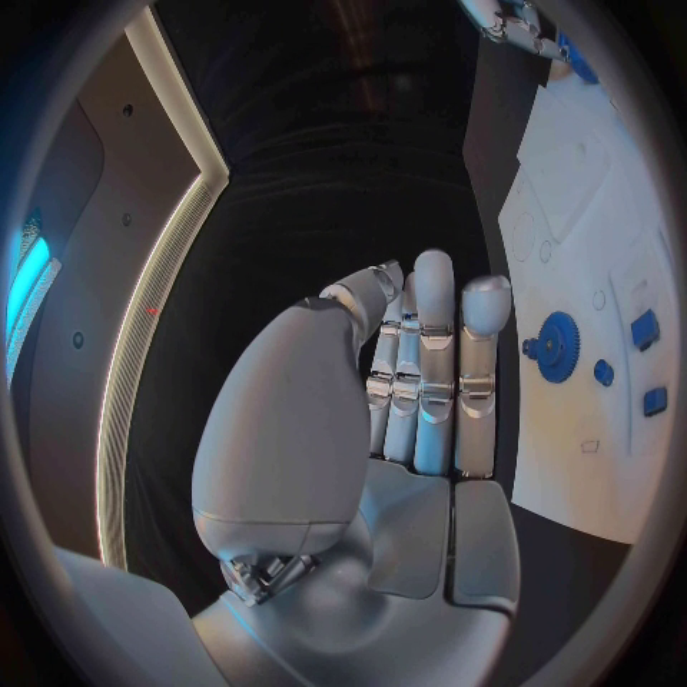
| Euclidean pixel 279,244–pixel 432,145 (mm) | 983 |
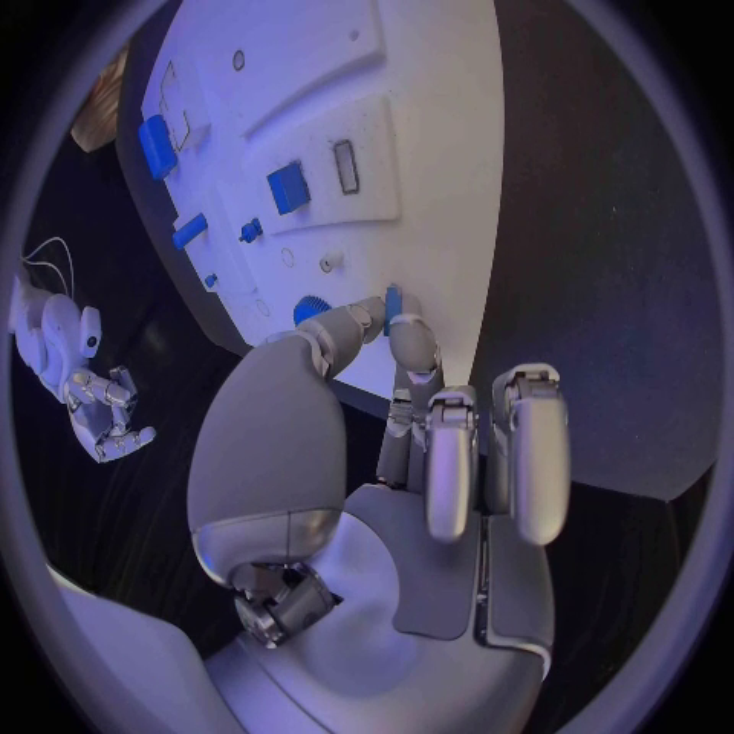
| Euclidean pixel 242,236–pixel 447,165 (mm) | 162 |
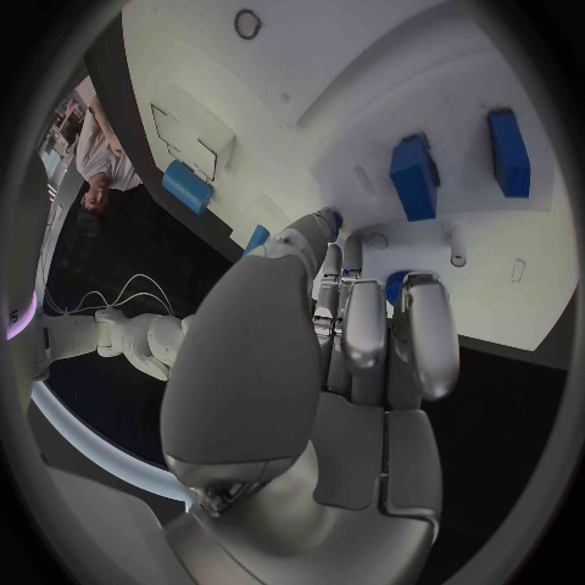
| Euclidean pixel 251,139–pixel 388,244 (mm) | 117 |
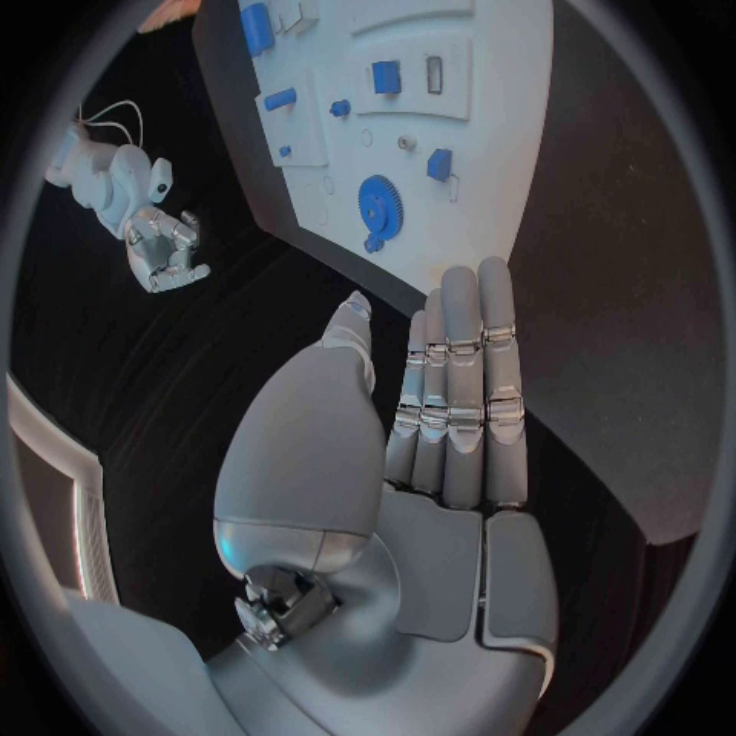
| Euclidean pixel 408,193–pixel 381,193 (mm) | 29 |
